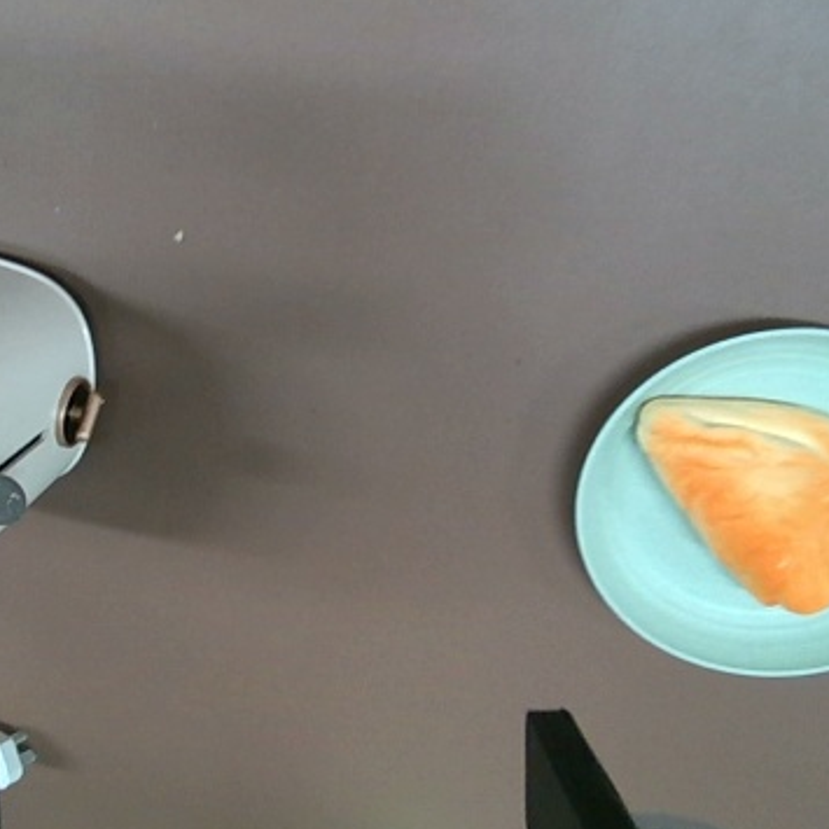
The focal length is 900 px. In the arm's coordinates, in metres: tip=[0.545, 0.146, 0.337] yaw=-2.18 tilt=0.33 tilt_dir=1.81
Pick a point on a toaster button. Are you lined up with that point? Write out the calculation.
Toaster button: pixel (1, 503)
Going straight down, the gripper lands at: (452, 261)
Error right in the image ~ -0.183 m
Error up in the image ~ -0.079 m
Image right, in the arm's axes = (cos(yaw), sin(yaw)) = (cos(-2.18), sin(-2.18)) = (-0.572, -0.820)
Image up, in the arm's axes = (-sin(yaw), cos(yaw)) = (0.820, -0.572)
Move = error right * image right + error up * image up = -0.183 * (-0.572, -0.820) + (-0.079) * (0.820, -0.572) = (0.040, 0.195) m
New position = tip + move = (0.545, 0.146) + (0.040, 0.195) = (0.585, 0.341) m
Length of the move = sqrt(0.040**2 + 0.195**2) = 0.199 m
Lined up (within 0.02 m)? 0.199 >= 0.02, so no
